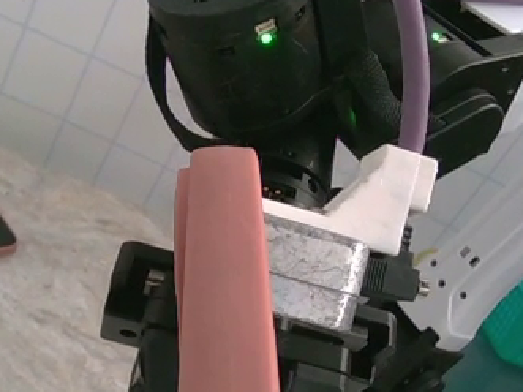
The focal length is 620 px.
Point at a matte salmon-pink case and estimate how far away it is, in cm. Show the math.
Position in the image: (223, 361)
Edges: (179, 371), (277, 371)
Size in pixels = 277 - 179 = 98 px
Actual size ≈ 1.2 cm
Depth = focal length * actual size / size in pixels = 620 * 1.2 / 98 = 7.6 cm
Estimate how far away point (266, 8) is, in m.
0.198
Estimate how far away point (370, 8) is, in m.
0.286
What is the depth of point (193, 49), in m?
0.208
